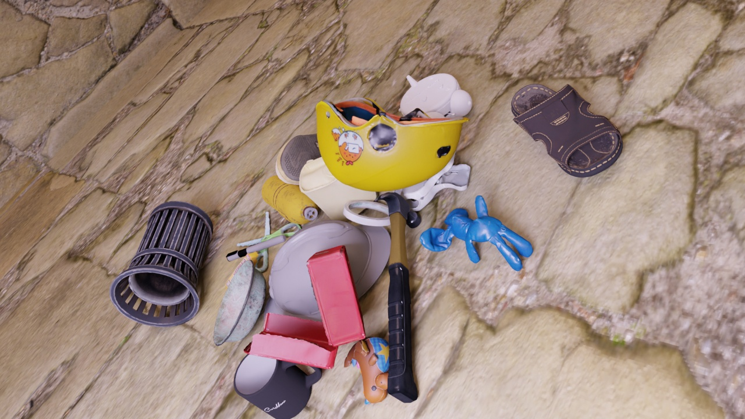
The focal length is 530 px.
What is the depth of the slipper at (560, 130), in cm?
85.2
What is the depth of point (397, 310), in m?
0.772
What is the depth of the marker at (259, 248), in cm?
107.8
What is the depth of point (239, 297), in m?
0.928
